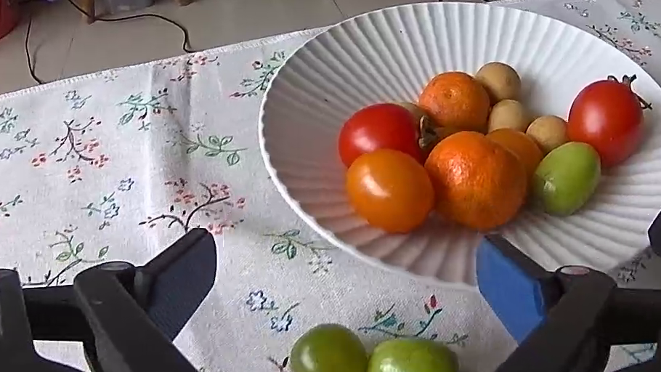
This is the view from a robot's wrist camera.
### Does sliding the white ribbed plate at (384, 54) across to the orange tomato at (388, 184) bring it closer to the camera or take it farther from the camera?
closer

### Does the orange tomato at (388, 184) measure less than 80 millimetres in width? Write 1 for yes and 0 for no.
1

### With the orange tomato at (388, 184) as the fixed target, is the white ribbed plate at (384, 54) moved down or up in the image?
down

